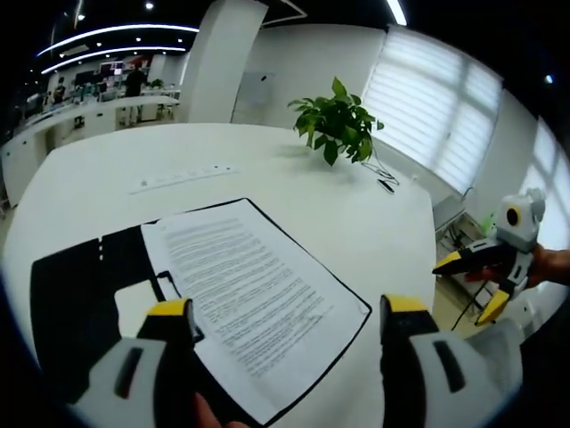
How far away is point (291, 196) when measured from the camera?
45.6 centimetres

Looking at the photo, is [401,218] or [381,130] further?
[381,130]

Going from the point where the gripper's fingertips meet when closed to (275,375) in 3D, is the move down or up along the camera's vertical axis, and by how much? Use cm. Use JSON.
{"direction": "down", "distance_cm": 9.9}

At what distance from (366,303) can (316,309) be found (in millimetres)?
96

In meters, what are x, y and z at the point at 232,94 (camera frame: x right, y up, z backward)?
(-0.836, 1.839, -2.392)

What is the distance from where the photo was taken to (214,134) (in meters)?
0.727

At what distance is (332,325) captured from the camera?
0.197 metres

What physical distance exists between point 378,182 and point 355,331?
32.98 inches

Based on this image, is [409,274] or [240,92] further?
[240,92]

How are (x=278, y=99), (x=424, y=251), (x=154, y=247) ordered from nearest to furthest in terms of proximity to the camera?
(x=154, y=247)
(x=424, y=251)
(x=278, y=99)

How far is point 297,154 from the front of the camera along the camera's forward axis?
0.786 m

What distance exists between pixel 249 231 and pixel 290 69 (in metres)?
3.050

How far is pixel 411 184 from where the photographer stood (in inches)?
50.16

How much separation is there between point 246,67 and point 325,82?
183.0 cm

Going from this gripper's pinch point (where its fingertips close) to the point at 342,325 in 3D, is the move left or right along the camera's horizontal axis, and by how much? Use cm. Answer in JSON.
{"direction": "right", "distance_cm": 6.5}

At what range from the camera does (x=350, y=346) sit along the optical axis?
0.186 meters

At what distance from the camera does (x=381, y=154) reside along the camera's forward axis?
1986 millimetres

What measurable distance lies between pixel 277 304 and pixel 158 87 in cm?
573.5

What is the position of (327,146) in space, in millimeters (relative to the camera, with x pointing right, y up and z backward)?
(154, 260, -680)

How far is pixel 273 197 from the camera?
0.428 metres

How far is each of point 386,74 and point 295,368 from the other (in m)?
2.668

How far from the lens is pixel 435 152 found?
1.570 m

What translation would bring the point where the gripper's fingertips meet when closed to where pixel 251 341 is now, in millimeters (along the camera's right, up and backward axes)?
(-40, -72, -43)

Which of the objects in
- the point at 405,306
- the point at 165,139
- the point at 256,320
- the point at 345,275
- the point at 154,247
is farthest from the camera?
the point at 165,139

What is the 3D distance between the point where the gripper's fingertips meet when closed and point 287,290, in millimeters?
117

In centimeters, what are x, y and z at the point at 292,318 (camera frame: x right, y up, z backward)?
(0.6, -12.1, -19.4)

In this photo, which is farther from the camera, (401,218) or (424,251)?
(401,218)
